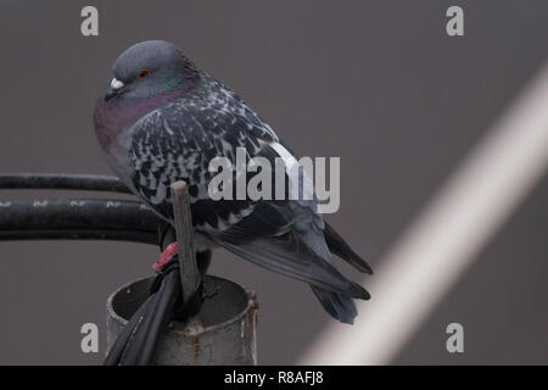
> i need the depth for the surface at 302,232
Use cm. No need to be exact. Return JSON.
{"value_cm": 87}
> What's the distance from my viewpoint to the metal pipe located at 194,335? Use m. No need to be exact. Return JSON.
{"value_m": 0.70}
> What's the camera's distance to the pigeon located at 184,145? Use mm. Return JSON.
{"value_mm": 861}
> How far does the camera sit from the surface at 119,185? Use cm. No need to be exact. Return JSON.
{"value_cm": 89}
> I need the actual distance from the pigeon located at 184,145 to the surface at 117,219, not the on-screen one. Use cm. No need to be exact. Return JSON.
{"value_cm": 9}
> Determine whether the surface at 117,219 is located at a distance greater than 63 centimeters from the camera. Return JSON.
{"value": true}
